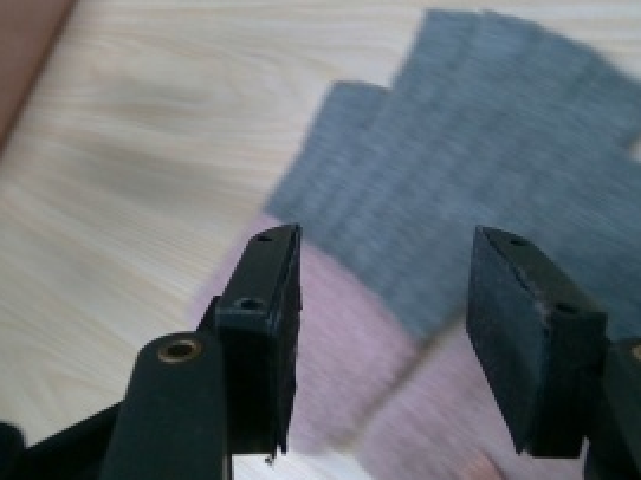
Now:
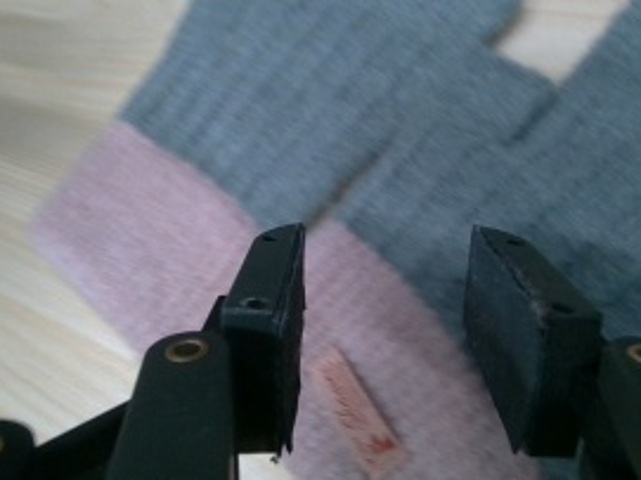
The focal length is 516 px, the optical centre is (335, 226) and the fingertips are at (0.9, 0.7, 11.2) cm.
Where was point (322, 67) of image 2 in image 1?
[458, 167]
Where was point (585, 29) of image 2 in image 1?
out of view
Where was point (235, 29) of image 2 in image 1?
[369, 127]
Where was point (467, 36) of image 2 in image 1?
[605, 139]
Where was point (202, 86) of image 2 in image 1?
[340, 182]
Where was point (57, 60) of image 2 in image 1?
[203, 148]
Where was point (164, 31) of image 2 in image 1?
[300, 126]
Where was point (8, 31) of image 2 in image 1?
[160, 121]
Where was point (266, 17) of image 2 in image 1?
[399, 116]
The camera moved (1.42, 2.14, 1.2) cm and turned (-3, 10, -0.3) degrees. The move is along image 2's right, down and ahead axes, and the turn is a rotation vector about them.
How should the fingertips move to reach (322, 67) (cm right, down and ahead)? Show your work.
Match in image 1: (458, 167)
Lens distortion: small
Corrected for the turn = (458, 167) rotated by (3, -10, 0.3) degrees = (367, 142)
Parallax in y = 142 − 67 = 75 px
Pixels from centre = 142 − 226 = -84 px
Depth = (focal length × move down − pixels from centre × move ahead) / parallax = (516 × 2.14 − (-84) × 1.2) / 75 = (1104.24 − (-100.8)) / 75 = 1205.04 / 75 = 16.1 cm
Right of the camera = (x − centre x) × depth / focal length = (322 − 335) × 16.1 / 516 = -0.4 cm
Down from the camera = (y − centre y) × depth / focal length = (67 − 226) × 16.1 / 516 = -5.0 cm
From the fingertips = (right, down, depth) − fingertips = (-0.4, -5.0, 16.1) − (0.9, 0.7, 11.2) = (-1.3, -5.7, 4.9) cm
Would the fingertips close on that exact spot? no
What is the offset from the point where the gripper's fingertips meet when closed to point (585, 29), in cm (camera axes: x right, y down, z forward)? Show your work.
Match in image 1: out of view, so can't triangulate
Depth by eye ≈ 14.1 cm
Right of the camera = (x − centre x) × depth / focal length = (585 − 335) × 14.1 / 516 = 6.8 cm
Down from the camera = (y − centre y) × depth / focal length = (29 − 226) × 14.1 / 516 = -5.4 cm
From the fingertips = (right, down, depth) − fingertips = (6.8, -5.4, 14.1) − (0.9, 0.7, 11.2) = (5.9, -6.1, 2.9) cm
Would the fingertips close on that exact spot? no
